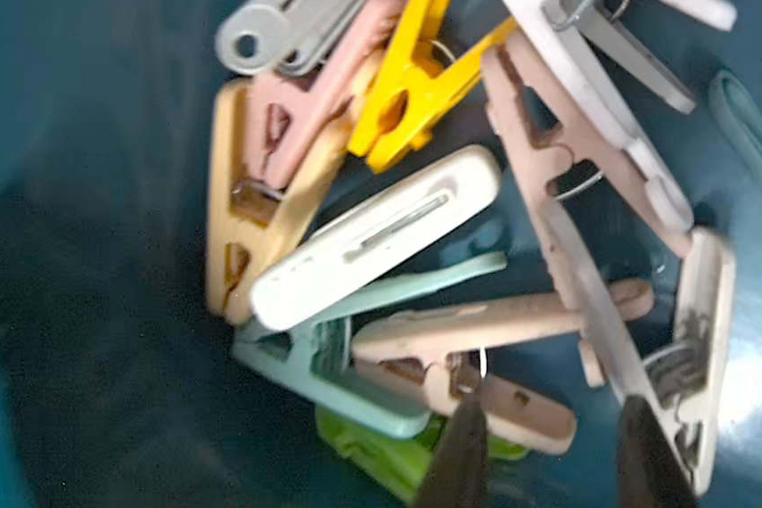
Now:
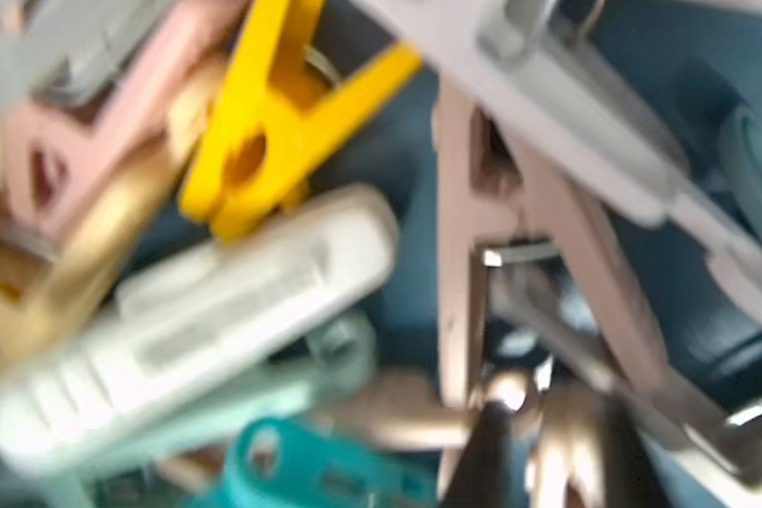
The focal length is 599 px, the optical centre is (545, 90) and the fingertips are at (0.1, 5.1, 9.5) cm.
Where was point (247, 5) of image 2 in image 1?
[404, 6]
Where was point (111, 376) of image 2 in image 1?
[322, 261]
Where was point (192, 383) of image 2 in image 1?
[371, 273]
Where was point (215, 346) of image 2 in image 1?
[383, 247]
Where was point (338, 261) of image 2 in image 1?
[462, 190]
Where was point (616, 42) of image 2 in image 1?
[638, 25]
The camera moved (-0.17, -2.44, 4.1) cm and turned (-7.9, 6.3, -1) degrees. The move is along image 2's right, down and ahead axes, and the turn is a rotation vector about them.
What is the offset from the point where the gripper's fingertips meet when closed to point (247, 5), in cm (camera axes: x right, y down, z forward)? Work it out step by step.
In image 1: (404, 6)
Lens distortion: small
With the camera's turn undone = (404, 6) rotated by (7.9, -6.3, 1) degrees = (329, -88)
Parallax in y = -88 - 5 = -93 px
Pixels from centre = -88 - 90 = -178 px
Depth = (focal length * move down - pixels from centre * move ahead) / parallax = (599 * (-2.44) - (-178) * 4.1) / (-93) = (-1461.56 - (-729.8)) / (-93) = -731.76 / (-93) = 7.9 cm
Right of the camera = (x - centre x) * depth / focal length = (247 - 545) * 7.9 / 599 = -3.9 cm
Down from the camera = (y - centre y) * depth / focal length = (5 - 90) * 7.9 / 599 = -1.1 cm
From the fingertips = (right, down, depth) - fingertips = (-3.9, -1.1, 7.9) - (0.1, 5.1, 9.5) = (-4.0, -6.2, -1.6) cm
Between the fingers? no
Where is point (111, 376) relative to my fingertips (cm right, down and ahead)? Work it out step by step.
In image 1: (322, 261)
Lens distortion: small
With the camera's turn undone = (322, 261) rotated by (7.9, -6.3, 1) degrees = (249, 176)
Parallax in y = 176 - 376 = -200 px
Pixels from centre = 176 - 90 = 86 px
Depth = (focal length * move down - pixels from centre * move ahead) / parallax = (599 * (-2.44) - 86 * 4.1) / (-200) = (-1461.56 - 352.6) / (-200) = -1814.16 / (-200) = 9.1 cm
Right of the camera: about -6.6 cm
Down from the camera: about 4.0 cm
From the fingertips = (right, down, depth) - fingertips = (-6.6, 4.0, 9.1) - (0.1, 5.1, 9.5) = (-6.7, -1.1, -0.4) cm
Between the fingers? no
